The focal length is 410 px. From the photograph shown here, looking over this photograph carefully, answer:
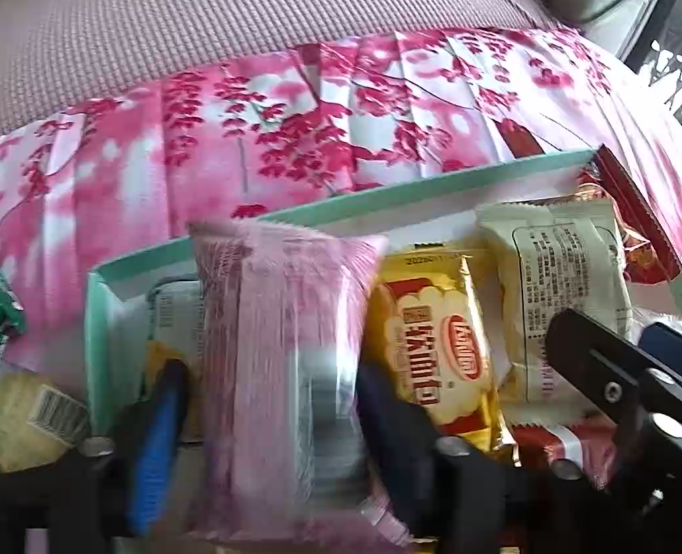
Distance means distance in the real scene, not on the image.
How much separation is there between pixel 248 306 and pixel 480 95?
241 millimetres

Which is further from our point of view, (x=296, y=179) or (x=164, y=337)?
(x=296, y=179)

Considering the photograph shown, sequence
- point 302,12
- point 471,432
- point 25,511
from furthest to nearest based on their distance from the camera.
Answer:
point 302,12
point 471,432
point 25,511

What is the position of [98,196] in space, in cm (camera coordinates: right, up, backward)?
(-12.5, 4.3, -18.2)

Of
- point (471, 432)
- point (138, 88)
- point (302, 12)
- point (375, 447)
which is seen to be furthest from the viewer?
point (302, 12)

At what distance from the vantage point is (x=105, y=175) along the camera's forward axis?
188 mm

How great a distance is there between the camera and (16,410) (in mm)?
113

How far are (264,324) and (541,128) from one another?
0.829 ft

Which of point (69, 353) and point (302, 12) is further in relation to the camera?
point (302, 12)

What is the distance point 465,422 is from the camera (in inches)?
4.29

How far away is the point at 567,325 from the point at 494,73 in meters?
0.233

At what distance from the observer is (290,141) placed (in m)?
0.212

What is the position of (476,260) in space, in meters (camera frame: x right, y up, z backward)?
(0.052, 0.006, -0.149)

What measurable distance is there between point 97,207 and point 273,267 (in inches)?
5.51

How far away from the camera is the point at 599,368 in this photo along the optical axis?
3.68 inches

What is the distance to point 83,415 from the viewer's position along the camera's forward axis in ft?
0.416

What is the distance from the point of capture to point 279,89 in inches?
9.14

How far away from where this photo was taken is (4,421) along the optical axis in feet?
0.355

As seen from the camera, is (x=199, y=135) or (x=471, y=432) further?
(x=199, y=135)

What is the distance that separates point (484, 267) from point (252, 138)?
14.0 cm

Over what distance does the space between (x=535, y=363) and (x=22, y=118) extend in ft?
1.147

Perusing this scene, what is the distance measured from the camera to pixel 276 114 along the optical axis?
223 mm

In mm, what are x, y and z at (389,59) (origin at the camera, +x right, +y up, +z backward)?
(39, 151, -256)
